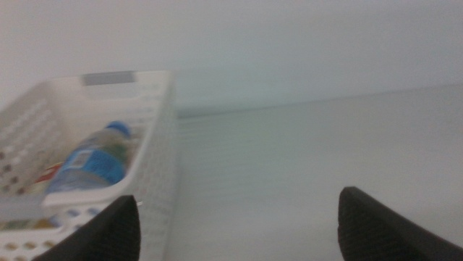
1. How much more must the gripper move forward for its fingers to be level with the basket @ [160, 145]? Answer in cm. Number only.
21
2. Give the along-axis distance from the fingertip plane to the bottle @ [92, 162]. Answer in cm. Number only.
20
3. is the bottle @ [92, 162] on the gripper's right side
No.
